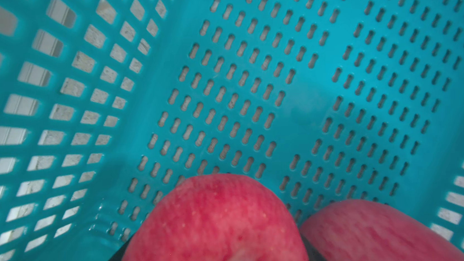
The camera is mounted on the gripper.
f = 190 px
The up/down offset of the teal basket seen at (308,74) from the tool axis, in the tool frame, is 6.3 centimeters up.
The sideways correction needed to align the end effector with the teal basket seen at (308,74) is 6.0 centimeters right.
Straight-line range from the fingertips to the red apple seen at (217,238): 3.8 centimeters.
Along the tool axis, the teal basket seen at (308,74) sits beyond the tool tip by 6.7 centimeters.
